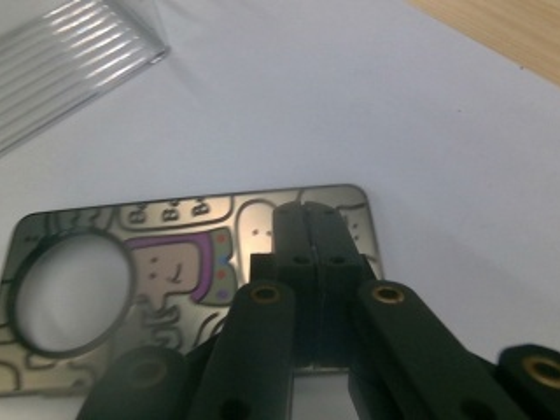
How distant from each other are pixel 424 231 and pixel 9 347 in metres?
0.177

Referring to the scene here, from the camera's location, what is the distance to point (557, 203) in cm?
17.0

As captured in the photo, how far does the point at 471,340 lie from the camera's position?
0.148 metres

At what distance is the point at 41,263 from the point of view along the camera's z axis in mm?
165

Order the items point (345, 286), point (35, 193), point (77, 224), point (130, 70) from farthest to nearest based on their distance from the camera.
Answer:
point (130, 70) → point (35, 193) → point (77, 224) → point (345, 286)

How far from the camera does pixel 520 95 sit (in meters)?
0.197

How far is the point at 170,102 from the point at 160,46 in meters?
0.043

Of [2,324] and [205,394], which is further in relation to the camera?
[2,324]

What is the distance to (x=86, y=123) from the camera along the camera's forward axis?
0.208 metres

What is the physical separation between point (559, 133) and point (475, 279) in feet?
0.293

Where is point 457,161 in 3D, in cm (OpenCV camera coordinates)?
(8.4, -2.3, 18.2)

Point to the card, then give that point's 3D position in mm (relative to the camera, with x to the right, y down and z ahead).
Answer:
[161, 270], at (-49, 25, 155)

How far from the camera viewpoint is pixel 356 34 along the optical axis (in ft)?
0.734

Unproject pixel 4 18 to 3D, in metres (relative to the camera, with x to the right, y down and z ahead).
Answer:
(-0.187, -0.130, 0.251)

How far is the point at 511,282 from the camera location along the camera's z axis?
0.512 ft

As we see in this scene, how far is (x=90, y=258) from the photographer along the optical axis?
0.172 metres

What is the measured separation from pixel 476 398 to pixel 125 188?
176mm

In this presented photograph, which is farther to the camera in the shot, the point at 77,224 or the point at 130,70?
the point at 130,70
